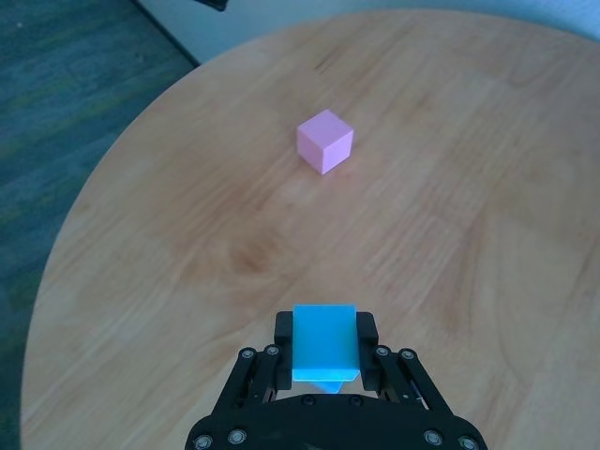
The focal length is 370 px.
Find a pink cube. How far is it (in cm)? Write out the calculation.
Location: (323, 136)
Edges: (302, 156), (347, 125)
Apparent size = √((347 - 302)² + (156 - 125)²) = 55 px
Real size ≈ 4.3 cm
Distance = focal length · real size / apparent size = 370 · 4.3 / 55 = 28.9 cm
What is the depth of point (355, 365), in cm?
14.9
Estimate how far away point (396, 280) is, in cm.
25.0
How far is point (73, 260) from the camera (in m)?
0.259
